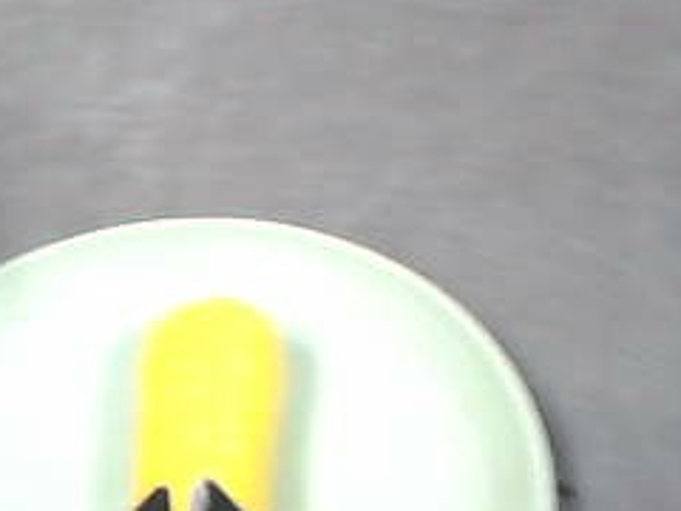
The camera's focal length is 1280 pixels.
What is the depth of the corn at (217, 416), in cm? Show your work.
Physical span ≈ 3.7 cm
Edge pixels: (139, 413), (278, 420)
Apparent span = √((278 − 139)² + (420 − 413)²) = 139 px
Distance = focal length × physical span ÷ apparent span = 1280 × 3.7 ÷ 139 = 34.1 cm
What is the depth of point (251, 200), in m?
0.443
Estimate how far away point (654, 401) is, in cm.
36.1
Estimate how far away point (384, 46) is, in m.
0.493
